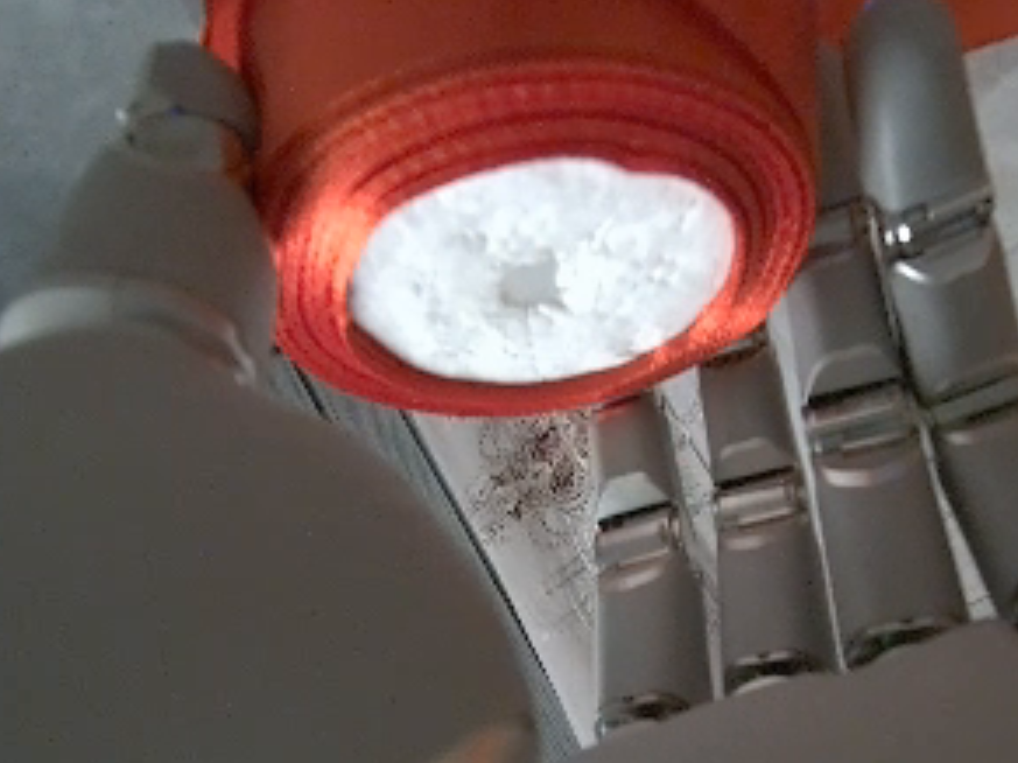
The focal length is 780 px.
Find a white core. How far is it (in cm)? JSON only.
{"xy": [543, 267], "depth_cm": 9.9}
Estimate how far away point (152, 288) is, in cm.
7.1
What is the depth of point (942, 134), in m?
0.099
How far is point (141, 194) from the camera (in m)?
0.076
